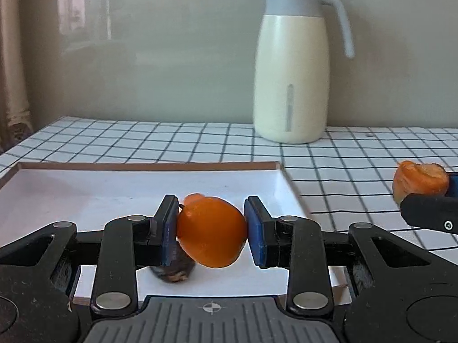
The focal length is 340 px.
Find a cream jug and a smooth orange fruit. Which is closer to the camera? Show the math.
Cream jug: at (291, 64), depth ~ 52.9 cm
Smooth orange fruit: at (211, 230), depth ~ 13.1 cm
Comparison: 13.1 < 52.9
Closer to the camera: smooth orange fruit
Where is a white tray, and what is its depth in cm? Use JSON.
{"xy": [105, 195], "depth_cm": 39.5}
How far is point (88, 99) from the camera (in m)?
0.725
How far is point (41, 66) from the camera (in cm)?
71.8
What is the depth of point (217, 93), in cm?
68.2
